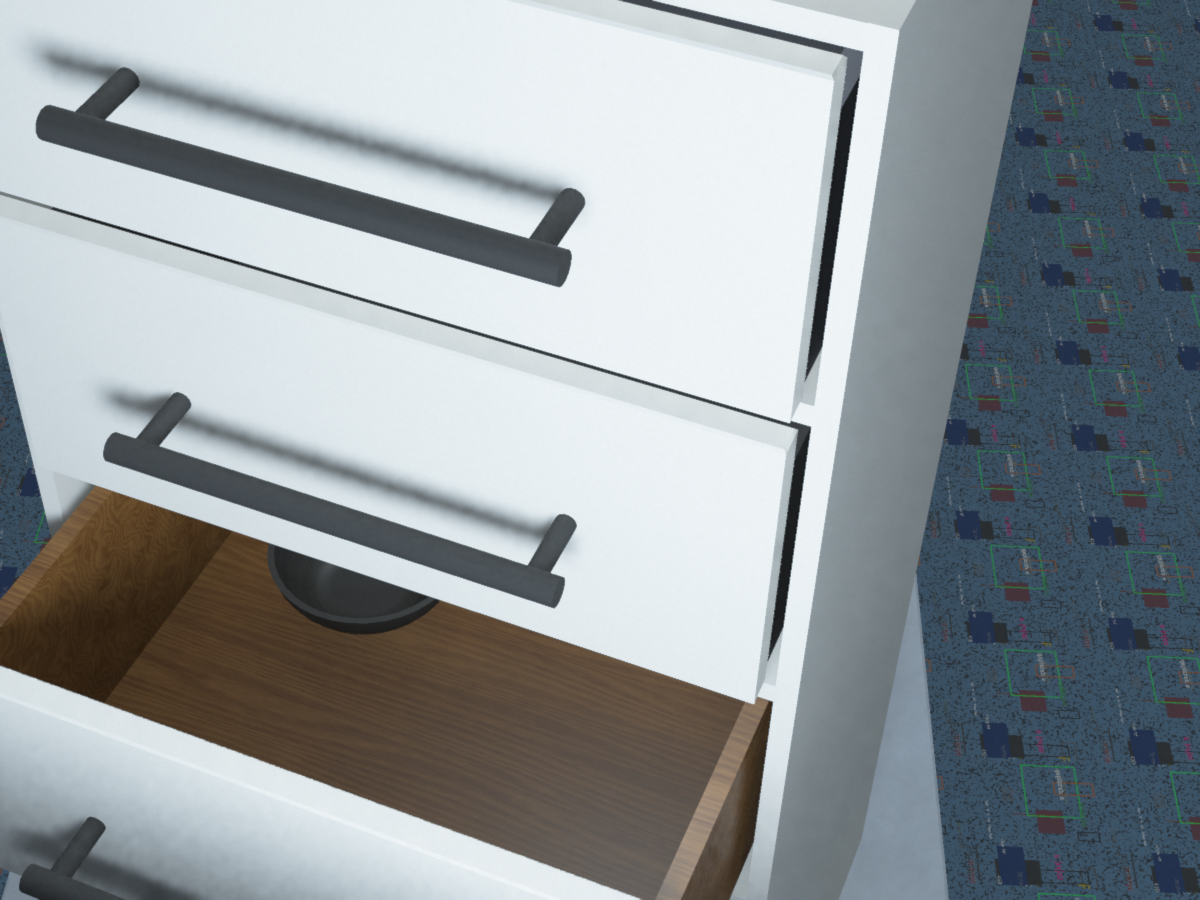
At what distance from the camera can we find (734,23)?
29.85 inches

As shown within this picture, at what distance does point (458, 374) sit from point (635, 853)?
25.9cm

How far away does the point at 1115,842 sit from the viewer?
2205mm

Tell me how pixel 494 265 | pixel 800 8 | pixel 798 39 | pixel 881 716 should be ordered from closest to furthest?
pixel 800 8, pixel 494 265, pixel 798 39, pixel 881 716

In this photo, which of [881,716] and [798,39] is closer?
[798,39]

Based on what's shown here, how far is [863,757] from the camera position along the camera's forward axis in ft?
3.347

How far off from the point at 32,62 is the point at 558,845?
0.376 metres

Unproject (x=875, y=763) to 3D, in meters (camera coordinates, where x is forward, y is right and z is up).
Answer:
(1.101, 0.151, -0.172)

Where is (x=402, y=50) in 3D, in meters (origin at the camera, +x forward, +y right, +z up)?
(0.567, -0.056, 0.113)

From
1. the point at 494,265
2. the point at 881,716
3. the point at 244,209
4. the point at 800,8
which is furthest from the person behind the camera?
the point at 881,716

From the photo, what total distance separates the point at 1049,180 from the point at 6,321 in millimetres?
2541

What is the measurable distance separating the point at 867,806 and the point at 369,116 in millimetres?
660

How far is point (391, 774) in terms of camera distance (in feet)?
2.752

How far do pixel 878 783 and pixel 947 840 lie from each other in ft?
3.478

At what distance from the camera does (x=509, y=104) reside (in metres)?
0.565

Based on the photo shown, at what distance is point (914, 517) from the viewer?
91.3 centimetres

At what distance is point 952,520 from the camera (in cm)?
254.8

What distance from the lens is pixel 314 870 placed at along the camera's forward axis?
0.704 meters

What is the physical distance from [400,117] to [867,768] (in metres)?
0.582

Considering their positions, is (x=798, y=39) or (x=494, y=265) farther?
(x=798, y=39)

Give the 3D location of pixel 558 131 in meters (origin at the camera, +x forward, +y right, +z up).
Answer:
(0.564, -0.012, 0.090)

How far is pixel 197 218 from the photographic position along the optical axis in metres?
0.646
